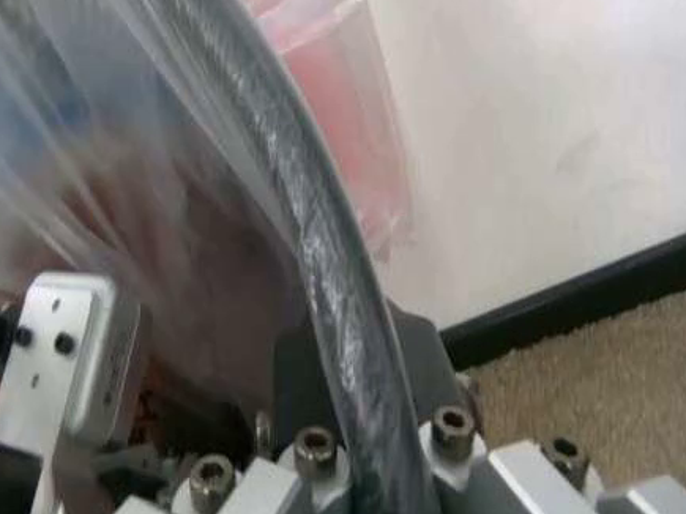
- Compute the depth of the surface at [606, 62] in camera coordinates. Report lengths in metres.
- about 0.393 meters
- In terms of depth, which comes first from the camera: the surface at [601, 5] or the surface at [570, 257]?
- the surface at [601, 5]
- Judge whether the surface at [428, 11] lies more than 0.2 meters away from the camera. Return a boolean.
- true
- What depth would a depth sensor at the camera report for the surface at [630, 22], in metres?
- about 0.382 meters
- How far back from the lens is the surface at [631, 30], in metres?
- about 0.385 meters
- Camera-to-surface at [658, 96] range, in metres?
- about 0.417 meters
